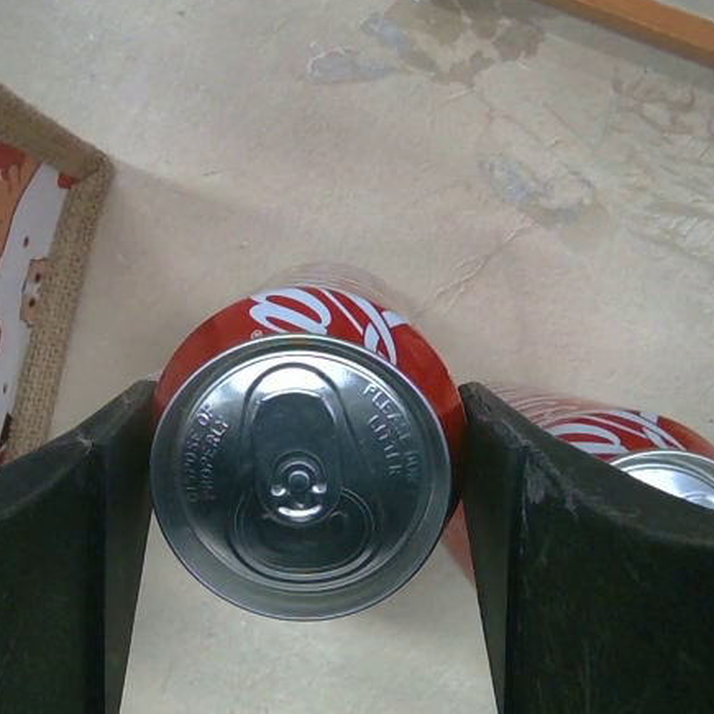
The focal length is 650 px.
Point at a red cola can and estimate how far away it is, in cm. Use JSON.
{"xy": [311, 430], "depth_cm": 11.6}
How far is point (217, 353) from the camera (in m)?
0.118
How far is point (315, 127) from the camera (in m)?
0.243
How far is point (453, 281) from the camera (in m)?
0.246
